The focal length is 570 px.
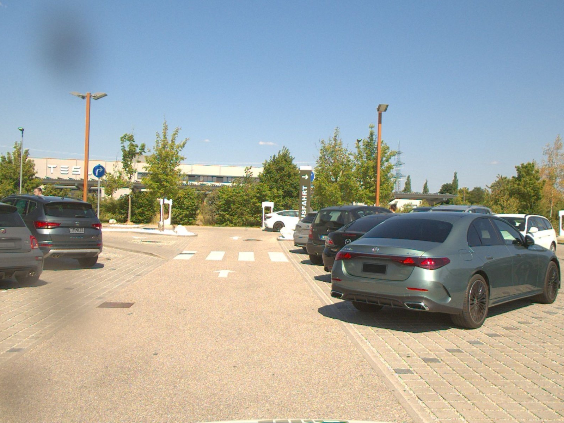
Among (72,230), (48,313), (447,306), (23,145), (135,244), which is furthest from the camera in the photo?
(23,145)

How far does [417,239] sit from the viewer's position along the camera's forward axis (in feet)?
24.4

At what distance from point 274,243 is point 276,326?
15193 millimetres

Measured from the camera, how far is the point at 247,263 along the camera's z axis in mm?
15706

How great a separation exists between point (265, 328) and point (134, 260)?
31.8ft

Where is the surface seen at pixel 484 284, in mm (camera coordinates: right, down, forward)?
(2697, 929, 7628)

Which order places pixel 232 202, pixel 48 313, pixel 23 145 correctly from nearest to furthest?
pixel 48 313 < pixel 232 202 < pixel 23 145

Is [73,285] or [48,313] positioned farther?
[73,285]

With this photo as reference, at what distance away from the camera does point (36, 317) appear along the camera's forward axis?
7719 millimetres

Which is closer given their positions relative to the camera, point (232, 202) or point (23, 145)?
point (232, 202)

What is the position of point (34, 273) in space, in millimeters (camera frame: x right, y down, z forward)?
(-4415, 1053, 10083)

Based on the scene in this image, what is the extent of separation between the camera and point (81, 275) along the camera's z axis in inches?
487

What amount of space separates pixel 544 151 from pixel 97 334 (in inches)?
2459

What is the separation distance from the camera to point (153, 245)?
21404 millimetres

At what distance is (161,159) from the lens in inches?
1072

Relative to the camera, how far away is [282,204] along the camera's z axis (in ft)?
138

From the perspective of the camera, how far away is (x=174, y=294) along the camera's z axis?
1007cm

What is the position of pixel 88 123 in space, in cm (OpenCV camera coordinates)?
(-843, -365, 2464)

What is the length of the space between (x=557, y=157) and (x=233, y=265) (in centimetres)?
5394

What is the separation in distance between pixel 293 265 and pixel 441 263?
8.17m

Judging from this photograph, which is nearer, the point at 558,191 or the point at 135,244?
the point at 135,244

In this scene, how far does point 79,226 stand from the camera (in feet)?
42.4

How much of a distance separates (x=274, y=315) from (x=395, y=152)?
20676 mm
